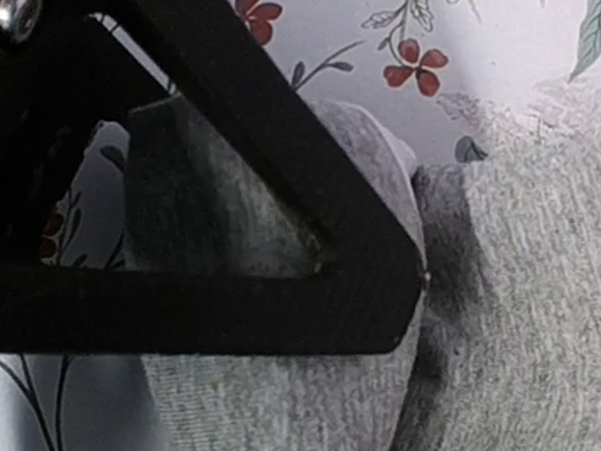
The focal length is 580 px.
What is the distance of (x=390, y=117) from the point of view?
127 mm

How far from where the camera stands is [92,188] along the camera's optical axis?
14.2cm

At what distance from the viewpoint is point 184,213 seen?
83mm

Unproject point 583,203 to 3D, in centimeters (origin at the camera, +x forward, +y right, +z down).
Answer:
(9.6, 5.2, -0.4)

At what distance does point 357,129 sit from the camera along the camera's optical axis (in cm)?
9.0

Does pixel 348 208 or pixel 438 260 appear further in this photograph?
pixel 438 260

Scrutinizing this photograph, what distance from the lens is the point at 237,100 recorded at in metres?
0.065

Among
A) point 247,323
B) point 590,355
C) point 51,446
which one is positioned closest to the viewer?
point 247,323

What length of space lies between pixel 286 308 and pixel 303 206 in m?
0.013

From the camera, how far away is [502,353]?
3.78 inches

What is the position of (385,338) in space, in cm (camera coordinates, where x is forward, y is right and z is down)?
(7.7, 1.2, 1.5)

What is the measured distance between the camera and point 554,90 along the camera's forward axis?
11.9 centimetres

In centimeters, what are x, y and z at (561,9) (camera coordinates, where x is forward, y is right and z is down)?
(12.4, 6.3, -5.3)

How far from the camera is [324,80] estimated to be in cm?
13.3

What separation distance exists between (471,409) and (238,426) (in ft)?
0.147

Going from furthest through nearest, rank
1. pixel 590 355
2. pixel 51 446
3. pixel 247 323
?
pixel 51 446 → pixel 590 355 → pixel 247 323

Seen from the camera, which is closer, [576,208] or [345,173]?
[345,173]

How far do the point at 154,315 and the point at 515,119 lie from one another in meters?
0.093

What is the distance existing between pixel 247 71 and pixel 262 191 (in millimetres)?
19

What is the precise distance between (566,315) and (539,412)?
1.8cm

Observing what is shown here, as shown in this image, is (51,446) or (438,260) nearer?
(438,260)

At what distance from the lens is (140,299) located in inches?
2.38

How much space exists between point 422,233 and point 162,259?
5.0 cm
